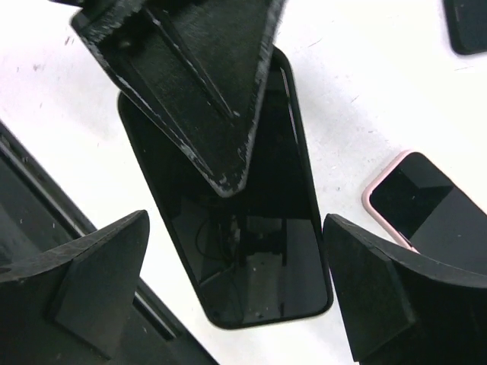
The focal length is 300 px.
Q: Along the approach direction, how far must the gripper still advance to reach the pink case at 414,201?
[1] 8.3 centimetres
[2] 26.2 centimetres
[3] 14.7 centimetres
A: 1
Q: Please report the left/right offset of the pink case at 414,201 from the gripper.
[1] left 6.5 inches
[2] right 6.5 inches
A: 2
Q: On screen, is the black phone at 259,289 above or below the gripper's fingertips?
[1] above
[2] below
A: 2
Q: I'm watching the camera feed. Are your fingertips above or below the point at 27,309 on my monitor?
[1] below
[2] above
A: 2
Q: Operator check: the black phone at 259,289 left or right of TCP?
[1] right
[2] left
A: 1
